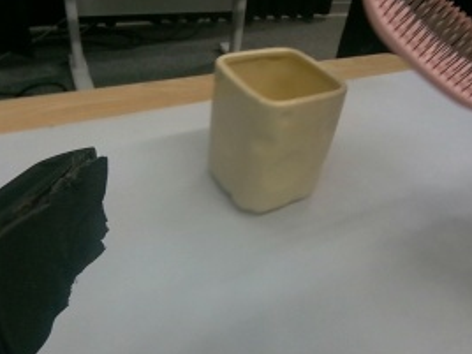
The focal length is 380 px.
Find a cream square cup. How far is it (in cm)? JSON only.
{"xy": [287, 87], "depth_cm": 34.2}
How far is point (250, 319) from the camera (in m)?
0.249
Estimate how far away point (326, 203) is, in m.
0.346
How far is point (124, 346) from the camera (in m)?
0.225
